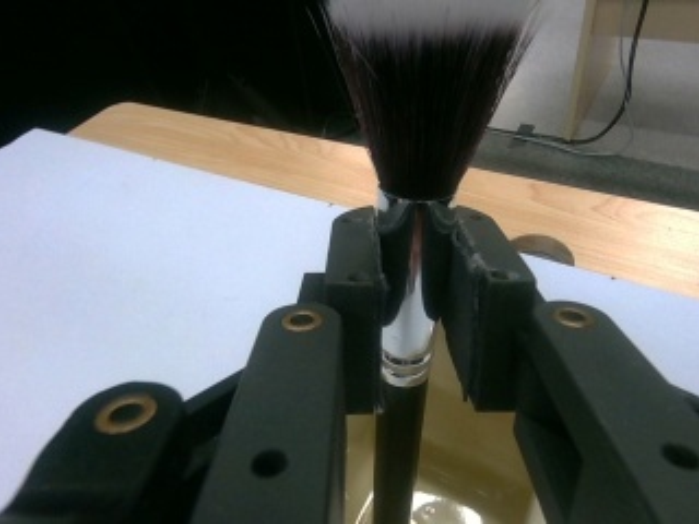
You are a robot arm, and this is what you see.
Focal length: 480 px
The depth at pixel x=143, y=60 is 118.3 cm.
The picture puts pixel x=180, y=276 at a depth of 34.3 cm.
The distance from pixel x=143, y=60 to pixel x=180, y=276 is 105.3 cm.
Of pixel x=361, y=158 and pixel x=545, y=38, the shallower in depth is pixel x=361, y=158.
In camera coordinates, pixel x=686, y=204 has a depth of 123.1 cm.
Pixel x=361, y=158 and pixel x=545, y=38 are 196.1 cm apart.
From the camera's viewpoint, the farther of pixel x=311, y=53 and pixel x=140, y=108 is pixel x=311, y=53.
